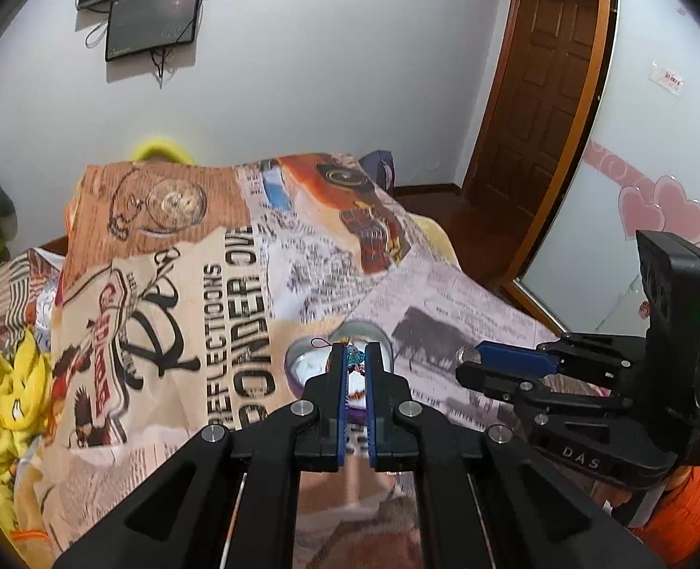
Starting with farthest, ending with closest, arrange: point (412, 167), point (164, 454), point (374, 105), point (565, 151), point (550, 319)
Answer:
point (412, 167)
point (374, 105)
point (550, 319)
point (565, 151)
point (164, 454)

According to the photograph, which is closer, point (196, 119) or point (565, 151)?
point (565, 151)

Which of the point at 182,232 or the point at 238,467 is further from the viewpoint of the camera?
the point at 182,232

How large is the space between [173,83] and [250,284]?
3.862ft

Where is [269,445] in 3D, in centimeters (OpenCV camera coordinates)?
(-2.1, 4.1, 6.4)

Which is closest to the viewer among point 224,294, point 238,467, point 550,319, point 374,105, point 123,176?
point 238,467

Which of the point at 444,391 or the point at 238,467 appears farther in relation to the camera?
the point at 444,391

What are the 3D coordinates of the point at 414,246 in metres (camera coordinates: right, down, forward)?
(0.110, -0.064, 0.479)

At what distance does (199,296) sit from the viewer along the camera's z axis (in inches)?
11.96

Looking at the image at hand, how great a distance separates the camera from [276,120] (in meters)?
1.215

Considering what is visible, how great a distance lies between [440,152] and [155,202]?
1943 millimetres

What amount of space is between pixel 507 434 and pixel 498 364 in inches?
4.80

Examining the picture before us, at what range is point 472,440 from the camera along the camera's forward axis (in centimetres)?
6.7

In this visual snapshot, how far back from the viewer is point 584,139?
741 millimetres

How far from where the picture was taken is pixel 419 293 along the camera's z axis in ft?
1.211

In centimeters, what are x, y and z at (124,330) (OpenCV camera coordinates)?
(-23.9, 5.0, 23.6)

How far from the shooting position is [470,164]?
1964 mm

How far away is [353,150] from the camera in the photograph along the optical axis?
1548 mm

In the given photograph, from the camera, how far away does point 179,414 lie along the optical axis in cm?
19.4

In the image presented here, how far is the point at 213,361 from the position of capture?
0.849 feet

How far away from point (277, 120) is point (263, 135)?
0.100m

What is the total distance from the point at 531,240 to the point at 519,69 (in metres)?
1.296

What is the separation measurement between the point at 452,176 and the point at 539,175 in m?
0.778
